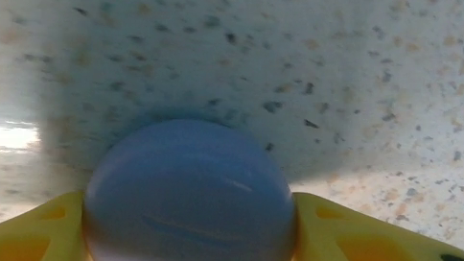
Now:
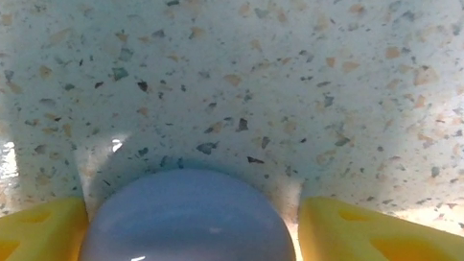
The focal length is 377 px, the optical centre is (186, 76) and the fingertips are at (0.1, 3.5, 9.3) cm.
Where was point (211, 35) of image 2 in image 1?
out of view
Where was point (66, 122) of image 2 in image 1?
[149, 62]
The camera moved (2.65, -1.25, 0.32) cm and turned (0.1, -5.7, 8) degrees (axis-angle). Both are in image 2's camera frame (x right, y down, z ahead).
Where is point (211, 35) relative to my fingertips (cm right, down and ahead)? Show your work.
Same point in image 1: out of view, so can't triangulate
Estimated depth: about 7.8 cm
Right of the camera = (x - centre x) * depth / focal length = (211 - 186) * 7.8 / 377 = 0.5 cm
Down from the camera = (y - centre y) * depth / focal length = (35 - 76) * 7.8 / 377 = -0.8 cm
Offset = (right, down, depth) - fingertips = (0.5, -0.8, 7.8) - (0.1, 3.5, 9.3) = (0.4, -4.3, -1.5) cm
Between the fingers? no
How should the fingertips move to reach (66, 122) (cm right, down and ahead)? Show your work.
Same point in image 1: (149, 62)
Lens distortion: small
With the camera's turn undone = (149, 62) rotated by (-0.1, 5.7, -8) degrees = (185, 65)
Parallax in x = 185 - 66 = 119 px
Pixels from centre = 185 - 186 = -1 px
Depth = (focal length * move right - pixels from centre * move ahead) / parallax = (377 * 2.65 - (-1) * 0.32) / 119 = (999.05 - (-0.32)) / 119 = 999.37 / 119 = 8.4 cm
Right of the camera = (x - centre x) * depth / focal length = (66 - 186) * 8.4 / 377 = -2.7 cm
Down from the camera = (y - centre y) * depth / focal length = (122 - 76) * 8.4 / 377 = 1.0 cm
Offset = (right, down, depth) - fingertips = (-2.7, 1.0, 8.4) - (0.1, 3.5, 9.3) = (-2.8, -2.5, -0.9) cm
Between the fingers? no
